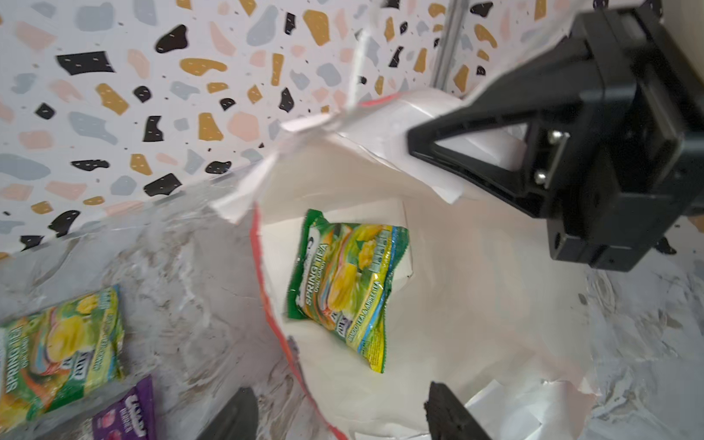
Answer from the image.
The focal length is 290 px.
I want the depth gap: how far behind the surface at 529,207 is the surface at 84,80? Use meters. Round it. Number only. 0.21
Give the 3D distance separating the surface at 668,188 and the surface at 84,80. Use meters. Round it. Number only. 0.54
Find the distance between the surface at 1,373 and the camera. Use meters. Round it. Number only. 0.28
